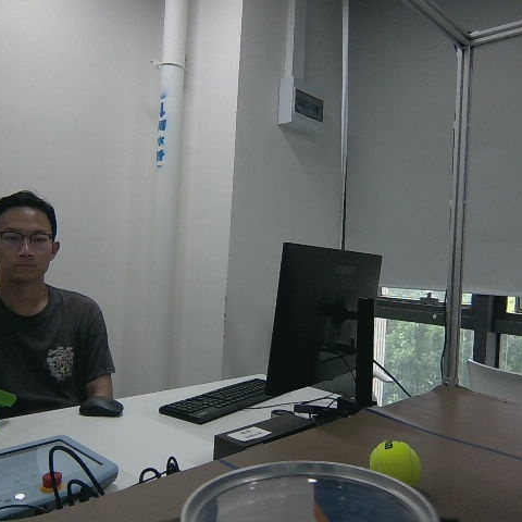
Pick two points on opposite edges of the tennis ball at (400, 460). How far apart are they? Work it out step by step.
Physical span ≈ 6.7 cm
Endpoints: (373, 449), (421, 469)
Apparent span = √((421 − 373)² + (469 − 449)²) = 52 px
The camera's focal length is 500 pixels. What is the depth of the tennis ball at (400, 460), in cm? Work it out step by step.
Distance = focal length × physical span ÷ apparent span = 500 × 6.7 ÷ 52 = 64.4 cm
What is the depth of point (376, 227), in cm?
295.5
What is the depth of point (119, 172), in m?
2.626
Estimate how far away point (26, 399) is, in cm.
138.9
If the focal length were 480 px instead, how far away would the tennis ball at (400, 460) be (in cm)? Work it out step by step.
Distance = focal length × physical span ÷ apparent span = 480 × 6.7 ÷ 52 = 61.8 cm
